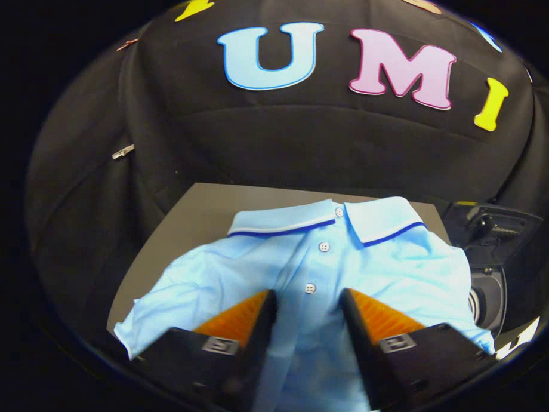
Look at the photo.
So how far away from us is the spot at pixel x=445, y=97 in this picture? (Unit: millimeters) Roughly 358 mm
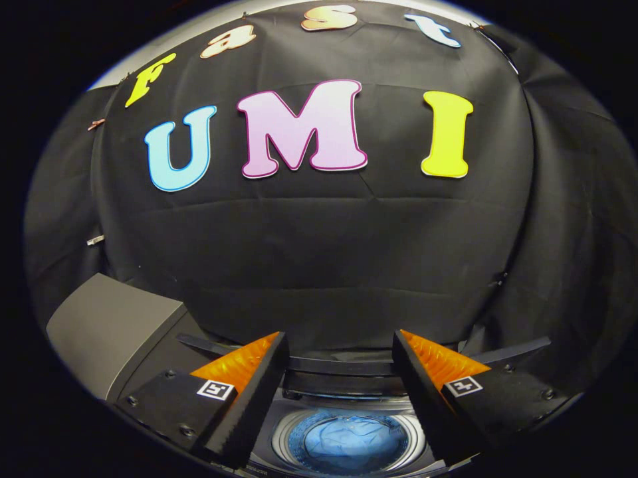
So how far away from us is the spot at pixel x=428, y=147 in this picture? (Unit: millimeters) Roughly 504 mm
